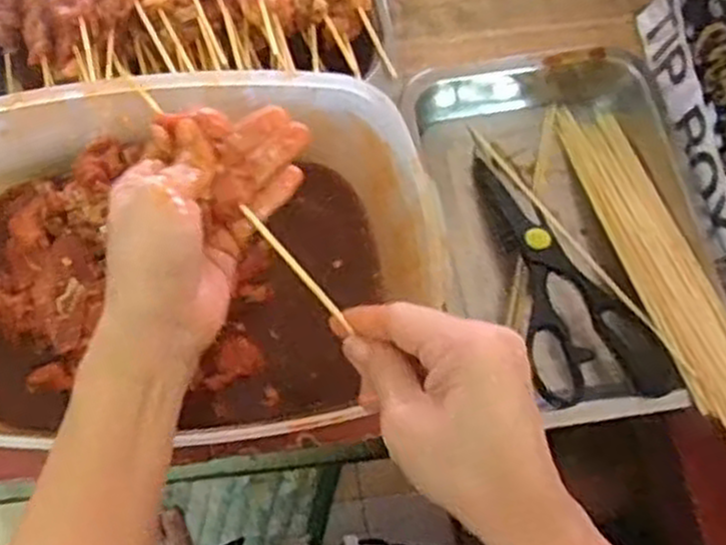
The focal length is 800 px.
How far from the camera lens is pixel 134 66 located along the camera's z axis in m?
0.554

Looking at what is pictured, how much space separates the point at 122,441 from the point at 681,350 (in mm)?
376

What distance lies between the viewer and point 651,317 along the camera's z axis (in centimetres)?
58.4

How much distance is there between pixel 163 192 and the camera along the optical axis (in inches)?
14.18

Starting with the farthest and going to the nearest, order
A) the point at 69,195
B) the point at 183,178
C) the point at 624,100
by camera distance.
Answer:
the point at 624,100 → the point at 69,195 → the point at 183,178

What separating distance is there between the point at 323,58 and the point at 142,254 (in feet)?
0.961

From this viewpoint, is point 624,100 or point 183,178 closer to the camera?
point 183,178

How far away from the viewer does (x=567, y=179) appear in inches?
25.06

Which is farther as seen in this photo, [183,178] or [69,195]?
[69,195]

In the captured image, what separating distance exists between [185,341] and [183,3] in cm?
27.5

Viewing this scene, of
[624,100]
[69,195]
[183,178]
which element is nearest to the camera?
[183,178]

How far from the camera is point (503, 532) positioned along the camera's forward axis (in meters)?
0.351

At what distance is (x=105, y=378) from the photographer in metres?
0.354

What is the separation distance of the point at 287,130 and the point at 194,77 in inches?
4.13

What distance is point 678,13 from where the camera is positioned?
2.069 feet

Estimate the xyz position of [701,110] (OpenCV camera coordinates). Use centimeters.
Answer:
(22.3, -11.3, 61.1)

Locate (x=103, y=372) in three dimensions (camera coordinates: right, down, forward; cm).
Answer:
(-12.0, 4.6, 35.4)

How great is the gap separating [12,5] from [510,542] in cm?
49.7

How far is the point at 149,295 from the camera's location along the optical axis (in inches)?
14.03

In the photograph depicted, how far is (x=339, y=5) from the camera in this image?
1.971 ft

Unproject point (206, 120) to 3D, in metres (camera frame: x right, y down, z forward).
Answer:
(-0.080, -0.077, 0.394)

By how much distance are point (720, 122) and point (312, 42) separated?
276mm
